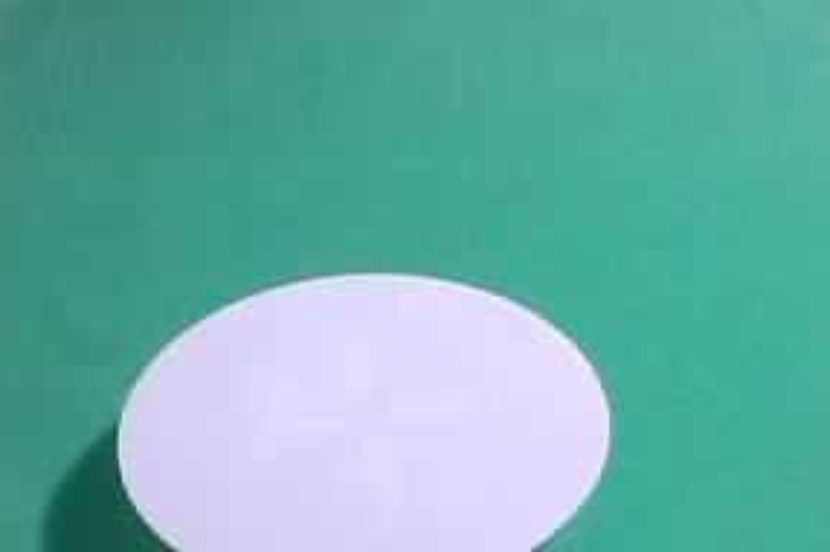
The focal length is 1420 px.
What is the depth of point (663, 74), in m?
0.488
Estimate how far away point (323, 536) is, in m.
0.320
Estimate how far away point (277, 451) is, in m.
0.342
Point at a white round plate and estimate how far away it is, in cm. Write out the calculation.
Position in the image: (364, 434)
Edge pixels: (117, 438), (610, 438)
Size in pixels = 610 − 117 = 493 px
True size ≈ 11.9 cm
Depth = focal length × true size ÷ size in pixels = 1420 × 11.9 ÷ 493 = 34.3 cm
